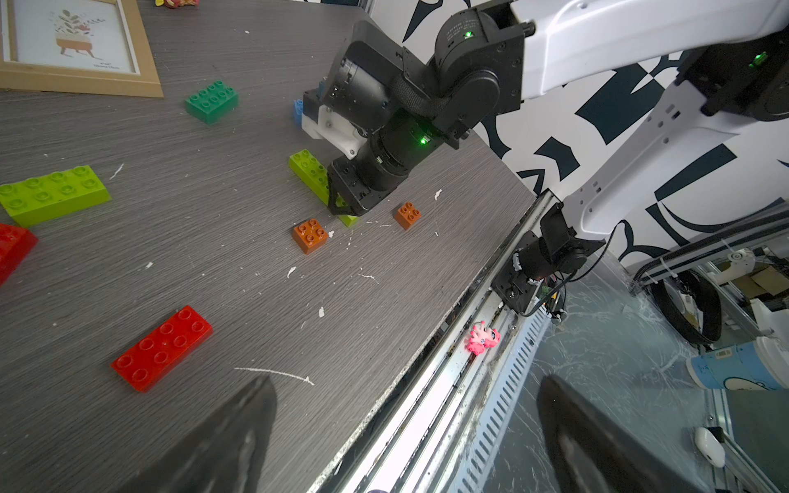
> gripper has to go left to reach the orange-brown brick seen at (310, 237)?
Options: Yes | No
Yes
> How much more forward travel do the fingers need to be level with the orange-brown brick seen at (310, 237)?
Options: 253 millimeters | 140 millimeters
253 millimeters
> What's the horizontal offset of the lime brick seen at (302, 161) from the tool tip in this view?
Options: 145 millimeters left | 145 millimeters right
145 millimeters left
> After going 160 millimeters forward, am I still short of the lime brick seen at (302, 161)?
Options: No | Yes
Yes
